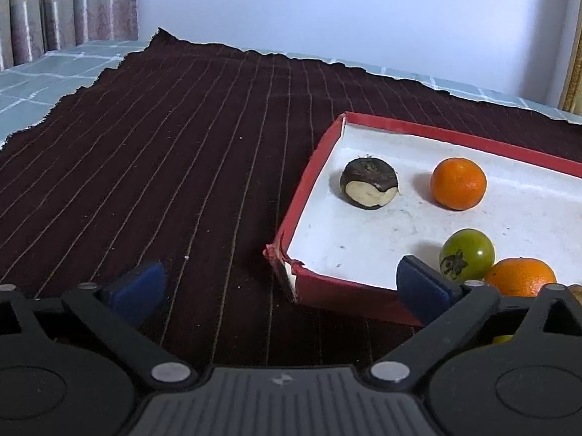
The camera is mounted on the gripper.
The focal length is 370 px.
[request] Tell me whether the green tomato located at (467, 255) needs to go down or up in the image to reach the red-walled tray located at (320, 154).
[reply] up
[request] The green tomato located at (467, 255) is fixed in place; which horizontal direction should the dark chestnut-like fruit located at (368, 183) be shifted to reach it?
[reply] right
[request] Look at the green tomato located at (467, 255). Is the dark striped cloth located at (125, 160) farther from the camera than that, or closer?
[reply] farther
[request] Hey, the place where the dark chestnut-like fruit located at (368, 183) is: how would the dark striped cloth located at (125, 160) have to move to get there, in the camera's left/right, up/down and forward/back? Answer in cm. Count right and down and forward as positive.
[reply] [19.0, 1.8, -4.5]
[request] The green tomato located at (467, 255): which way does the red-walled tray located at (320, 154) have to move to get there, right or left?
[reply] right
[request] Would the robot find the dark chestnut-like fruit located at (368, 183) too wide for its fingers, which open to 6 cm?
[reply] No.
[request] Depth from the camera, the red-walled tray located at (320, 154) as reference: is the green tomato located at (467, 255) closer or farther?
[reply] closer
